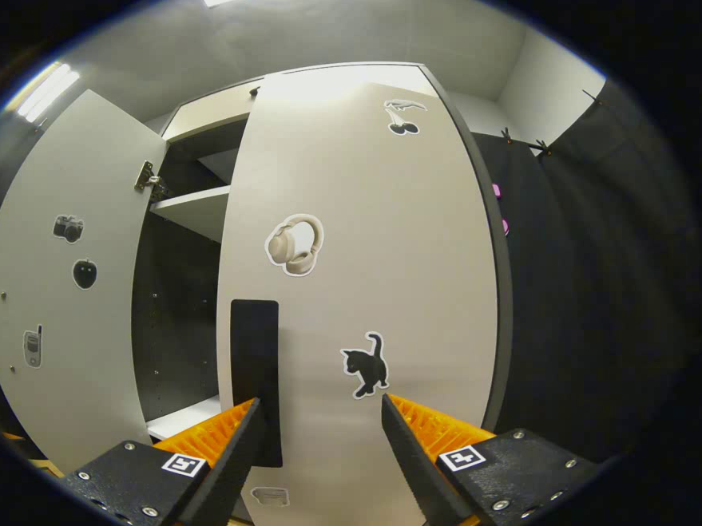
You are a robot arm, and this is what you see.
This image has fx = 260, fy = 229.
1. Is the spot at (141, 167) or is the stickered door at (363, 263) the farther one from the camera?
The spot at (141, 167).
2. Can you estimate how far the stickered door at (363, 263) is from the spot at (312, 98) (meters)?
0.286 meters.
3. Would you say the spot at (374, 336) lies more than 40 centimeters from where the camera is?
No.
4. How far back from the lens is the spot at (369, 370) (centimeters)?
20.4 centimeters.
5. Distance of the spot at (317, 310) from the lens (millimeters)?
219 millimeters.
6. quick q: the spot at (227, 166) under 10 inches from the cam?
No.
